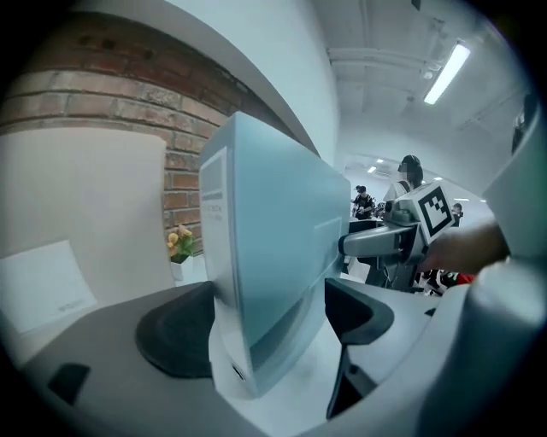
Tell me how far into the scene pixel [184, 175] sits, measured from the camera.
Roughly 13.6 inches
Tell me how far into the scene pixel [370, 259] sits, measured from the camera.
Roughly 7.3 inches
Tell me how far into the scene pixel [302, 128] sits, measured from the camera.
Roughly 26.6 inches
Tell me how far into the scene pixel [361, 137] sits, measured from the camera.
Roughly 80.3 inches
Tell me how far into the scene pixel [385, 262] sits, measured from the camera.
Roughly 6.1 inches
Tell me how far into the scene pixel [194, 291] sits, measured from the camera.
Roughly 2.4 inches
